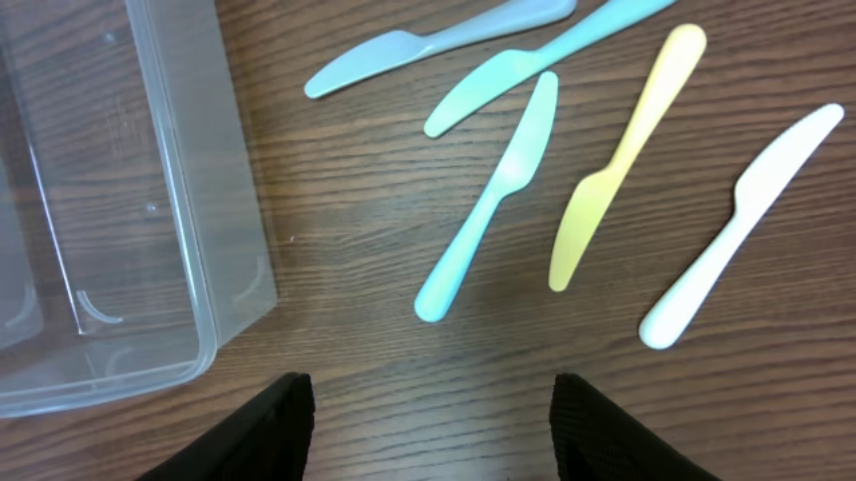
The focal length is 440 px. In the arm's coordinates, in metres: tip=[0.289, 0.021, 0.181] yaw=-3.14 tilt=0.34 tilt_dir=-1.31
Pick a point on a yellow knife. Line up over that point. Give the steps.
Yellow knife: at (685, 46)
Going straight down, the gripper lands at: (452, 264)
Gap right in the image: about 0.134 m
Gap up in the image: about 0.131 m
Image right, in the arm's axes = (cos(yaw), sin(yaw)) = (cos(-3.14), sin(-3.14)) = (-1.000, -0.002)
Image up, in the arm's axes = (-sin(yaw), cos(yaw)) = (0.002, -1.000)
Move = gap right * image right + gap up * image up = 0.134 * (-1.000, -0.002) + 0.131 * (0.002, -1.000) = (-0.134, -0.131) m
Target = tip + move = (0.289, 0.021) + (-0.134, -0.131) = (0.155, -0.110) m
Length of the move = sqrt((-0.134)^2 + (-0.131)^2) = 0.187 m
Lined up to begin with (within 0.02 m)? 0.187 >= 0.02, so no
